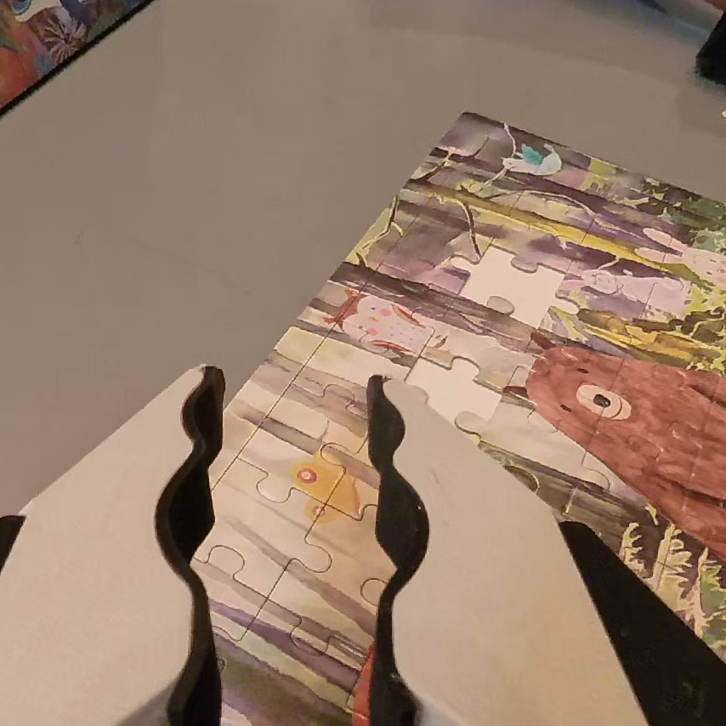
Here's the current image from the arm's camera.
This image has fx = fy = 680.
I'd like the distance from the camera to the grey table at (109,210). No need to be exact. Reply in plain English.
Estimated at 27 centimeters.
What's the z-distance of pixel (172,133) from the camera? No need to be exact. Reply in plain English.
Roughly 31 centimeters.
In the actual world, the grey table at (109,210) is how far from the mostly assembled jigsaw puzzle at (639,475)? No need to be exact. Reply in plain English.
I'd say 22 centimeters.
Distance of pixel (650,289) relative to pixel (571,25)? No need to be exact. Reply in plain English.
It comes to 20 centimeters.
So how far away from us is pixel (571,25) in this picture? No need to be exact. Reply in plain English.
41 centimeters, roughly.
Which lies at a shorter distance from the camera: the mostly assembled jigsaw puzzle at (639,475) or pixel (425,719)? Reply in plain English.
I'd say pixel (425,719).
